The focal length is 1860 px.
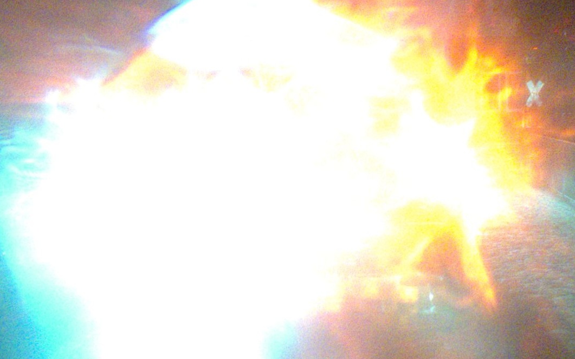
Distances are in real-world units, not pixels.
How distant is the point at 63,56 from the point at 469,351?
63657 millimetres

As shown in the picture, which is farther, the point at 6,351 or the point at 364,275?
the point at 364,275

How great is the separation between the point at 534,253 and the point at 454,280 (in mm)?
5715

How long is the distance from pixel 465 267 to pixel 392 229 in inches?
23.5

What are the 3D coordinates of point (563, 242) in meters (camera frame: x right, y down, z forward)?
(3.10, 0.70, 20.73)

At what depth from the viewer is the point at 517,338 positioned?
12.6 meters

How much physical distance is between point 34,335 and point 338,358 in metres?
2.13

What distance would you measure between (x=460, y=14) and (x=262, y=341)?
60.1m

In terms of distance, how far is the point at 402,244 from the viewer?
13203 mm

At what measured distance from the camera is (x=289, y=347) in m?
13.3

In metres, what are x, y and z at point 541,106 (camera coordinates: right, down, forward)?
(6.84, -1.96, 49.88)

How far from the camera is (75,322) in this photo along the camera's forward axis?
44.3 ft

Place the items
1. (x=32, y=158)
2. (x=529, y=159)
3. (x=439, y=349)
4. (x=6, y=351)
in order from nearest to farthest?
(x=6, y=351)
(x=439, y=349)
(x=32, y=158)
(x=529, y=159)

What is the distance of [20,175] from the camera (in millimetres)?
34424

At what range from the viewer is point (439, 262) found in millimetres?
13225

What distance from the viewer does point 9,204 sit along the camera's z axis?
1227 inches

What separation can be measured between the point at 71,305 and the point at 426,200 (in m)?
3.02

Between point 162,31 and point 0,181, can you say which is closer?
point 0,181

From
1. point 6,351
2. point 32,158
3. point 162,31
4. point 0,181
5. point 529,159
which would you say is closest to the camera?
point 6,351

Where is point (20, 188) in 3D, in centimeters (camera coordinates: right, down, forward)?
(-488, 16, 3427)

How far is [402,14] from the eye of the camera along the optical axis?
2875 inches

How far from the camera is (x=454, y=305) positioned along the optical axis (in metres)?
13.2

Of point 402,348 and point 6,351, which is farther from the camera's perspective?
point 402,348
